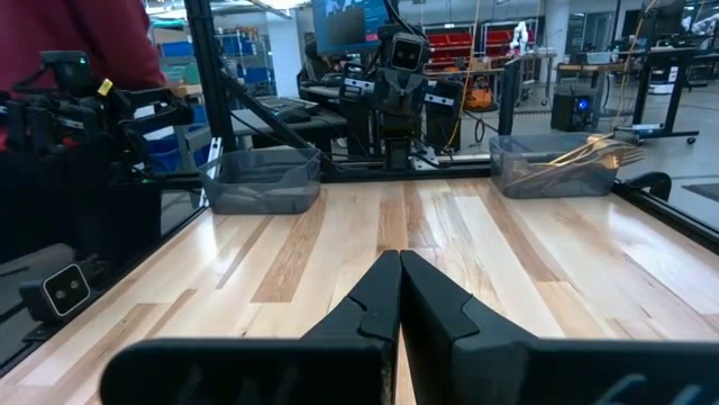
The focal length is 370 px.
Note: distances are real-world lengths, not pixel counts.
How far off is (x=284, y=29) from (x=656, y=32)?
4296mm

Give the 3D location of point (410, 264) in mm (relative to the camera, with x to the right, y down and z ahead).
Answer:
(11, 15, 94)

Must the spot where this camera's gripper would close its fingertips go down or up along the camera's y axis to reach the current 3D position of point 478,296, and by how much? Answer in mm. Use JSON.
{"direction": "down", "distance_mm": 78}

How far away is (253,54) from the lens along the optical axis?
4481mm

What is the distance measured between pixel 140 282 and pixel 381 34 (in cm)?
50.7

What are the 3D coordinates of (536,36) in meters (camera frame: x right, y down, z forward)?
(2.192, -2.161, 4.681)

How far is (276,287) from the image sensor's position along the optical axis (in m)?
0.422

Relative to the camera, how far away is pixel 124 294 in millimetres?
425

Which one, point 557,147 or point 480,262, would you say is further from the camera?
point 557,147

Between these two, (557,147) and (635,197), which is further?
(557,147)

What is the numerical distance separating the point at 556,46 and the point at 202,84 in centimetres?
516.0

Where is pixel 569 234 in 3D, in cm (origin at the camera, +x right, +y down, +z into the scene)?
(27.6, 4.1, 49.6)

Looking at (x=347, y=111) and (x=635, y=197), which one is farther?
(x=347, y=111)

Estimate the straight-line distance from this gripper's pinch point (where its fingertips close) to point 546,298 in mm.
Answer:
326

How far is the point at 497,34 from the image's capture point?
4722 millimetres

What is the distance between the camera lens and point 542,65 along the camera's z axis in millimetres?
4851

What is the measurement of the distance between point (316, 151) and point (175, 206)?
1.123ft

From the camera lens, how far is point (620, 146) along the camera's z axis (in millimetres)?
594

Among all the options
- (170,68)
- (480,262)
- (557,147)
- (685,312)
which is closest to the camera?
(685,312)

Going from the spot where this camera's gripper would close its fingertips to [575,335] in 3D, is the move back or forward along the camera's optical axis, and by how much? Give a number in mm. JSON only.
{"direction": "forward", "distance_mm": 213}

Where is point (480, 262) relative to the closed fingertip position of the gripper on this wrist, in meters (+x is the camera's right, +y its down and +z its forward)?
(0.128, 0.052, 0.337)

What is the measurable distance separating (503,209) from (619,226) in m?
0.157

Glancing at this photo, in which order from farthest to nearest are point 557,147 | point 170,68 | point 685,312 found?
point 170,68 > point 557,147 > point 685,312

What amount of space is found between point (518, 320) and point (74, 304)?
1.503ft

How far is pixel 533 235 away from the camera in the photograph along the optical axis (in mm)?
499

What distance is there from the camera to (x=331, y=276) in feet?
1.440

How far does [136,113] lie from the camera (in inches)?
31.59
